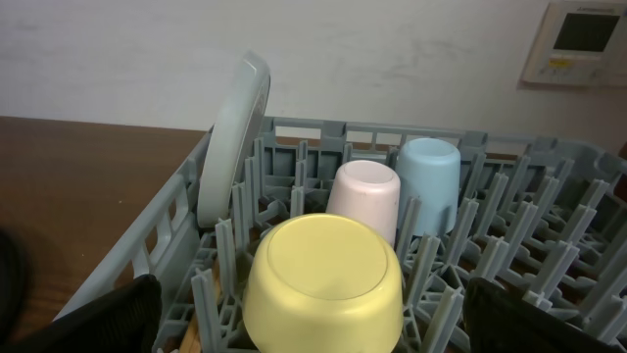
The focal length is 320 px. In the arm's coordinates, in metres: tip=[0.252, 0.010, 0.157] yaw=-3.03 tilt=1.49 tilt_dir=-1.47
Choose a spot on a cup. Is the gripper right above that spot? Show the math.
Cup: pixel (366, 182)
Spot straight below the gripper: below the picture
Offset right in the picture ≈ 0.050 m
Offset up in the picture ≈ 0.168 m
Picture right, in the arm's axes = (cos(yaw), sin(yaw)) = (cos(-3.03), sin(-3.03)) = (-0.994, -0.111)
Picture up, in the arm's axes = (-sin(yaw), cos(yaw)) = (0.111, -0.994)
Move = offset right × picture right + offset up × picture up = 0.050 × (-0.994, -0.111) + 0.168 × (0.111, -0.994) = (-0.031, -0.173) m
New position = tip + move = (0.252, 0.010) + (-0.031, -0.173) = (0.221, -0.163) m
Length of the move = √((-0.031)² + (-0.173)²) = 0.176 m
Lined up (within 0.02 m)? 0.176 ≥ 0.02, so no
